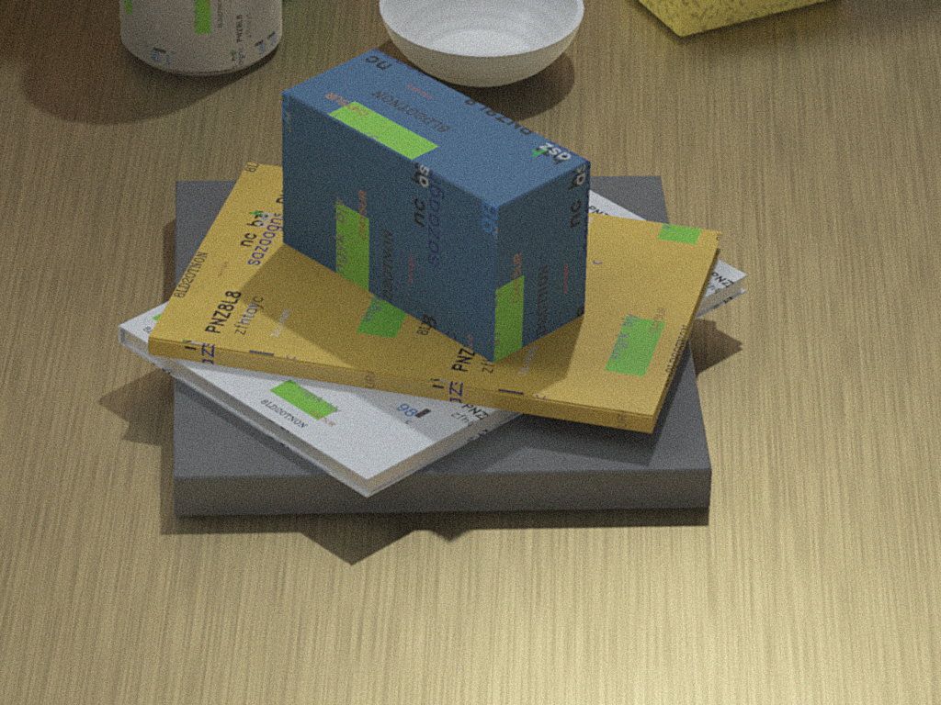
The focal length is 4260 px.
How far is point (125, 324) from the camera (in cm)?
197.9
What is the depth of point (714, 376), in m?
2.009
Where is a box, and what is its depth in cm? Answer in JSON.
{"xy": [436, 204], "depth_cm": 192.6}
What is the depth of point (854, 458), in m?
1.955
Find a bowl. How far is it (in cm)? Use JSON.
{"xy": [481, 36], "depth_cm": 226.9}
